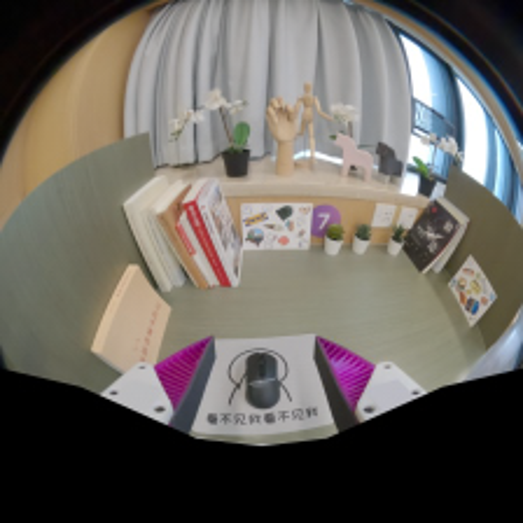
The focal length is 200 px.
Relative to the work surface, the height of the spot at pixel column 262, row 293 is 0.0 in.
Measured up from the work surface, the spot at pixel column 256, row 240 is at 1.3 in.
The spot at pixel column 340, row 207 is 5.4 in above the work surface.
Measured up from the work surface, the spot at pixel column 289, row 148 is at 11.6 in.
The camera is 15.2 in above the work surface.
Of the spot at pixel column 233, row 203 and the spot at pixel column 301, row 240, the spot at pixel column 233, row 203 is higher.
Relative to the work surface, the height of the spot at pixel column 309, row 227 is 2.8 in.
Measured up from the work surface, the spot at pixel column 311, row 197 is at 6.5 in.
